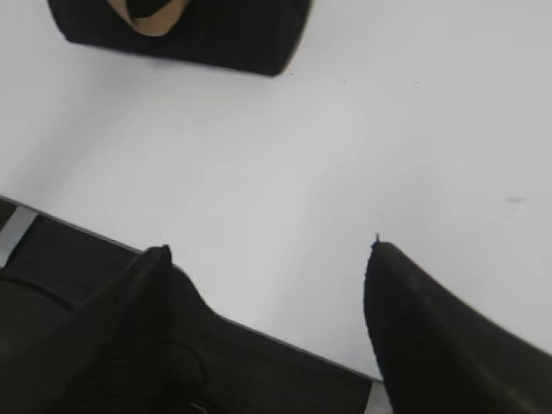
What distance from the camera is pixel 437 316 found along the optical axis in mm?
84

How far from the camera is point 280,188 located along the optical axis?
386 mm

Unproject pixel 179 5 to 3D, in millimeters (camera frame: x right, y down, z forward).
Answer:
(-86, -179, 384)

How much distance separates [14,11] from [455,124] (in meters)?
0.494

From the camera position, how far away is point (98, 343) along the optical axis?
7.5 centimetres

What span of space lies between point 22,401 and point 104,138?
39.3 cm

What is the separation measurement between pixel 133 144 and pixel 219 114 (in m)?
0.086

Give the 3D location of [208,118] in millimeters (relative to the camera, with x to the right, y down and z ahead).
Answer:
(-65, -86, 421)

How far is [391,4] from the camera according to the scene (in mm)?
469

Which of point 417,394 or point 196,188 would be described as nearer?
point 417,394

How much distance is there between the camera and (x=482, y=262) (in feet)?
1.149

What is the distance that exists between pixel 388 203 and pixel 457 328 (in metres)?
0.303

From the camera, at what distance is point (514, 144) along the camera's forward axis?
392 mm

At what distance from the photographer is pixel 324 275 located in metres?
0.352

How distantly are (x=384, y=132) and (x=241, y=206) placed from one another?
0.490 feet

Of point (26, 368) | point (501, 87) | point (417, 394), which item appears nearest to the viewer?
point (26, 368)

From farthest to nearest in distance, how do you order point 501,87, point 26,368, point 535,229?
point 501,87
point 535,229
point 26,368

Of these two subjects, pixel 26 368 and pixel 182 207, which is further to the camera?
pixel 182 207

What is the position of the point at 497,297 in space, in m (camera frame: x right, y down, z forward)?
(0.169, 0.069, 0.339)

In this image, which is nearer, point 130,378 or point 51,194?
point 130,378

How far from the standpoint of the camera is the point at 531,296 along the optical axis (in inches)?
13.31

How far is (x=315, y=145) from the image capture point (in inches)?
15.84

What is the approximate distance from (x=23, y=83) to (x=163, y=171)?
7.51 inches
